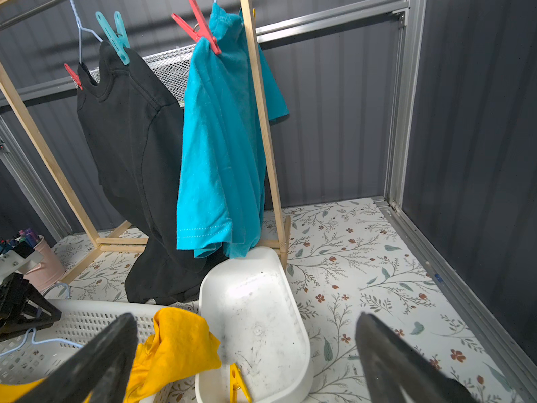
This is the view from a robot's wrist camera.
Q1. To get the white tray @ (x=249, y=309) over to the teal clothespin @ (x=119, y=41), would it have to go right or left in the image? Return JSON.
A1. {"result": "left"}

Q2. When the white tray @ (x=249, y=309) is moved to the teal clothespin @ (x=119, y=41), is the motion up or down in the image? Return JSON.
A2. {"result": "up"}

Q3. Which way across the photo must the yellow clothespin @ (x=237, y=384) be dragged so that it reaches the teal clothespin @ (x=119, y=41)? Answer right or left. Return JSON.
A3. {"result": "left"}

